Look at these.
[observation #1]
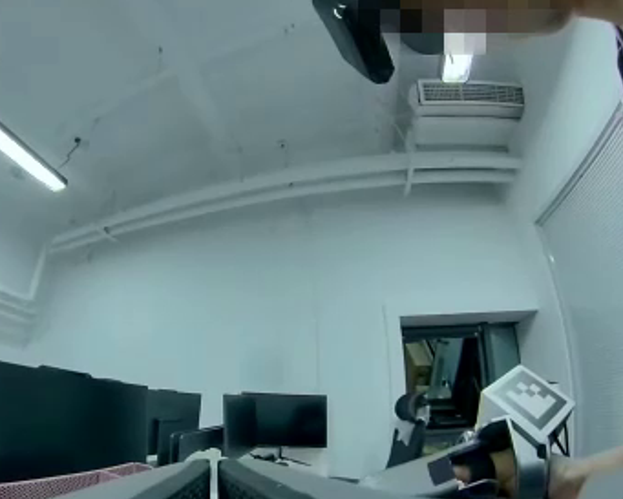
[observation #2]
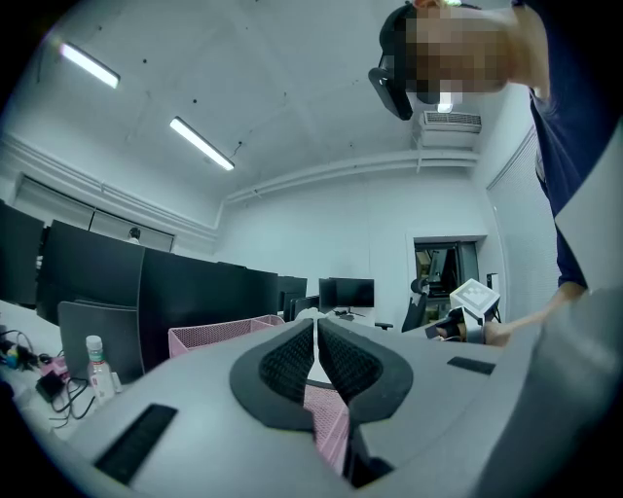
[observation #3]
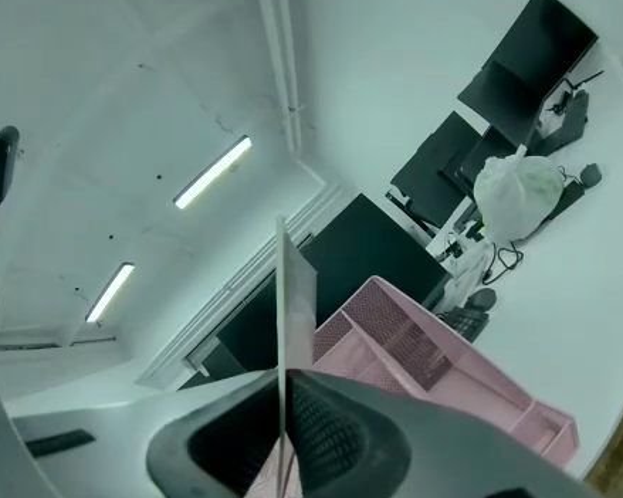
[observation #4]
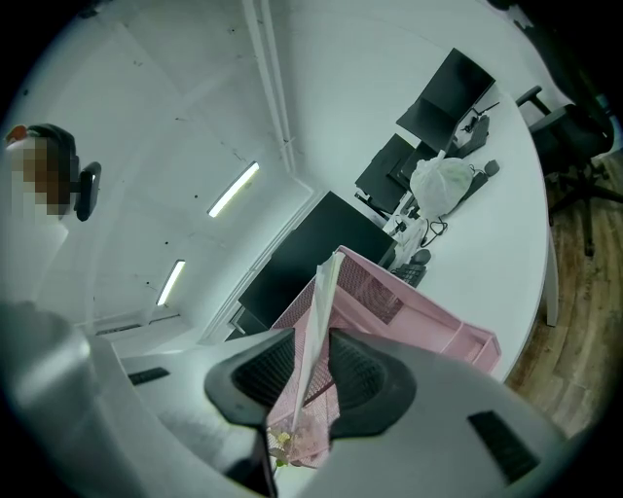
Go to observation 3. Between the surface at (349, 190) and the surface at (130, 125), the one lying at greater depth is the surface at (349, 190).
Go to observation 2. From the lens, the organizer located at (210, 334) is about 0.26 metres away.
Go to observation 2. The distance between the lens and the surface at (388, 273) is 1.73 metres.
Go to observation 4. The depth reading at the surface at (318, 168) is 2.86 metres.
